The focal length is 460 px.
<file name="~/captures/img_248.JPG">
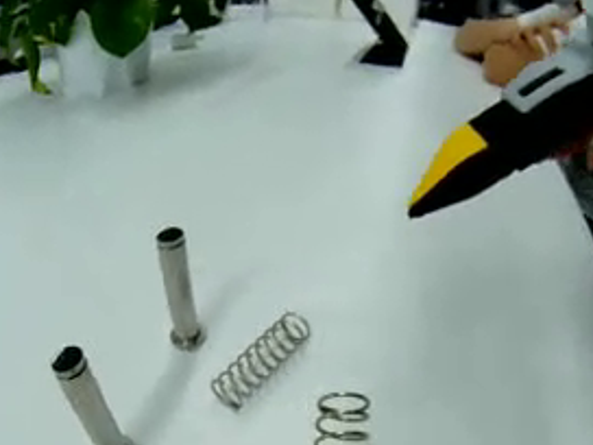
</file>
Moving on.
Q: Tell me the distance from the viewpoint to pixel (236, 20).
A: About 125.3 cm.
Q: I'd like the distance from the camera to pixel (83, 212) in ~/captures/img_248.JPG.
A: About 31.9 cm.
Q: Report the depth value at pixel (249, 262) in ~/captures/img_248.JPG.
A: About 26.7 cm.
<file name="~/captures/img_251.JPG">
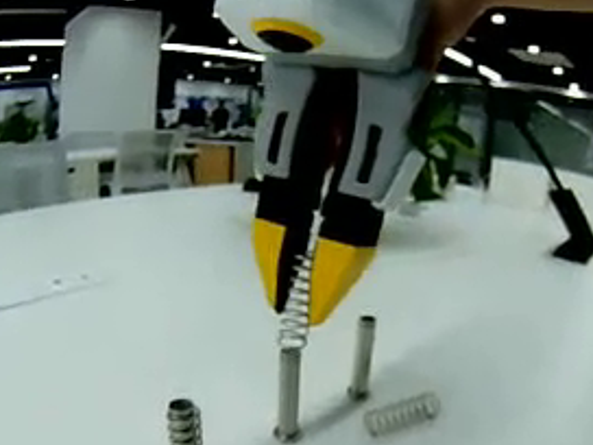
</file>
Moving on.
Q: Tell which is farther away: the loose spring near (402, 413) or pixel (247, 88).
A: Pixel (247, 88).
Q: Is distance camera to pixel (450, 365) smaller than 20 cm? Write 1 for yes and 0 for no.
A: 0
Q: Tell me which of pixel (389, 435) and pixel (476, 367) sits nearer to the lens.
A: Pixel (389, 435).
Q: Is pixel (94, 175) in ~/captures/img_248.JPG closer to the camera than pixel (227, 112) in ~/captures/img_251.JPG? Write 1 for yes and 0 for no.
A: 1
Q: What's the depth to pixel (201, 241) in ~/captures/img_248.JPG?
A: About 28.6 cm.
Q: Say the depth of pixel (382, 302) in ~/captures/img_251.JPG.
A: About 48.8 cm.
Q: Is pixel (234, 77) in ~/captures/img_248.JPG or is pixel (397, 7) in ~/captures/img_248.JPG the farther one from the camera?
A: Pixel (397, 7) in ~/captures/img_248.JPG.
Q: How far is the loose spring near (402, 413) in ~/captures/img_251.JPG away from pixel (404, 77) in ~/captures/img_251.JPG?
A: About 20.0 cm.
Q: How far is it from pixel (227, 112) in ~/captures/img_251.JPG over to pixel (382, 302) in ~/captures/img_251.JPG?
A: About 608.9 cm.
